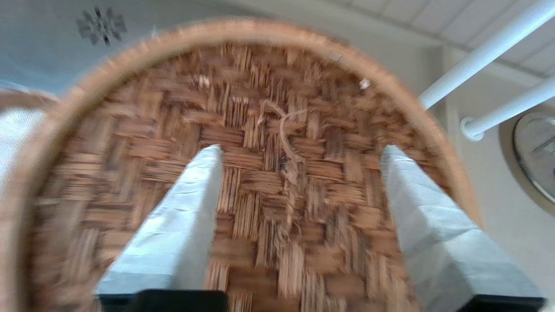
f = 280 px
How much is the distance from point (489,221) to point (437,111)?
[A] 114.8 cm [B] 54.9 cm [C] 26.2 cm
[C] 26.2 cm
Is distance camera to point (437,111) smaller than 100 cm?
[A] Yes [B] No
[A] Yes
What distance is point (489,221) from the camera at?
[A] 17.0 cm [B] 31.2 cm [C] 57.4 cm [D] 9.2 cm
[C] 57.4 cm
